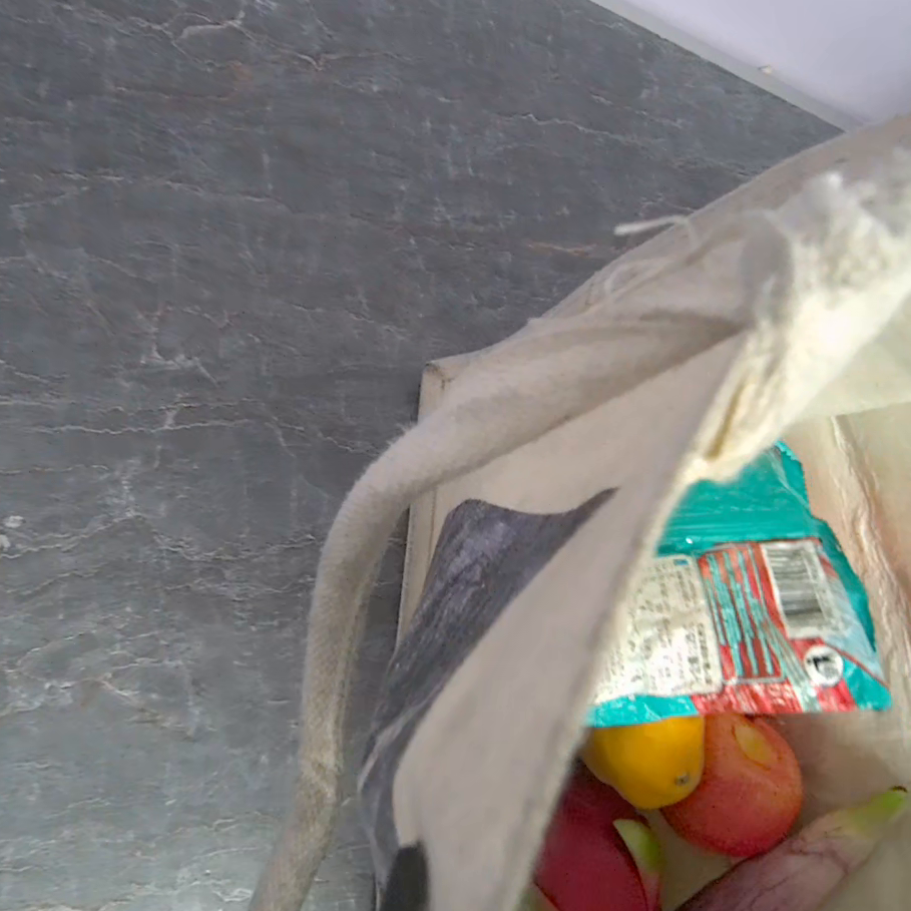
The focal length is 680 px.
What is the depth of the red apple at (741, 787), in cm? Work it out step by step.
Real span ~ 4.8 cm
Endpoints: (704, 769), (798, 815)
Span in pixels = sqrt((798 - 704)**2 + (815 - 769)**2) = 105 px
Depth = focal length * real span / span in pixels = 680 * 4.8 / 105 = 31.1 cm
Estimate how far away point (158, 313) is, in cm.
34.1
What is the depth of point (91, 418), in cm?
32.3
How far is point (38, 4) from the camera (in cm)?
34.5
